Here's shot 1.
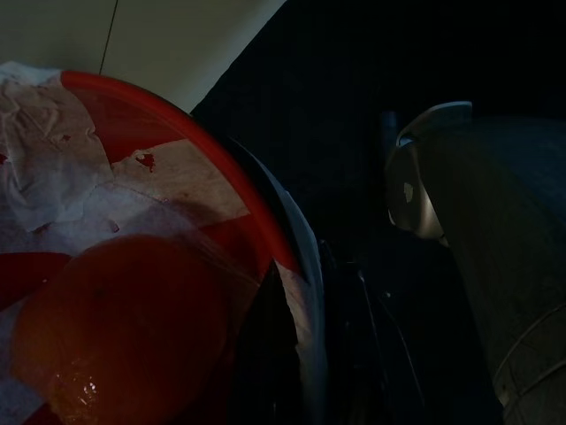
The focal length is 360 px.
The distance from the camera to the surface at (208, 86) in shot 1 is 52.4 centimetres.
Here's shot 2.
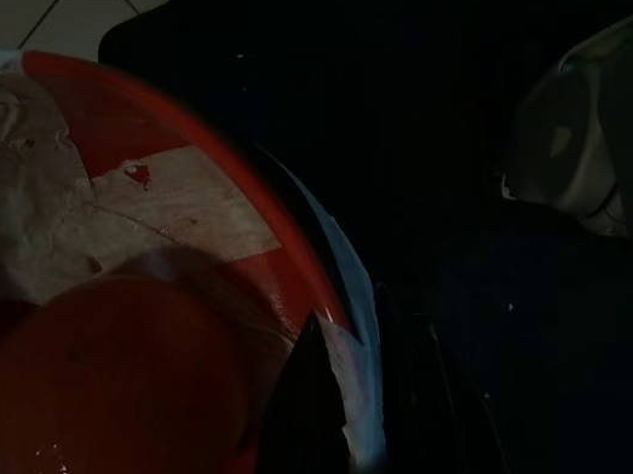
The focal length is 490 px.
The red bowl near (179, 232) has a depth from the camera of 13.0 centimetres.
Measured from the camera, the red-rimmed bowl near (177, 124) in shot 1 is 6.8 centimetres away.
